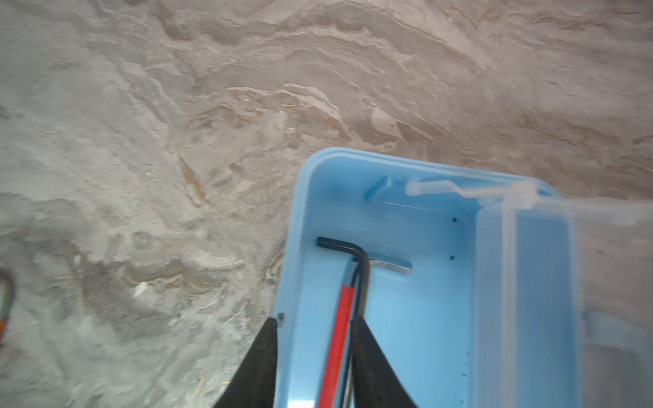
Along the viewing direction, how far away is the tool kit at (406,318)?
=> 18.3 cm.
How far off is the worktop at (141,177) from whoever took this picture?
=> 20.9 cm.
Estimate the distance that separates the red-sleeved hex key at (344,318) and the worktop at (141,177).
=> 21.1 cm.
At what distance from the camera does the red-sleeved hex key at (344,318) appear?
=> 17.3 cm.
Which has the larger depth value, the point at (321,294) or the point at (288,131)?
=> The point at (288,131).
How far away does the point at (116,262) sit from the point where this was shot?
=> 19.6 cm.
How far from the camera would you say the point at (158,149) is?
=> 21.3 cm.
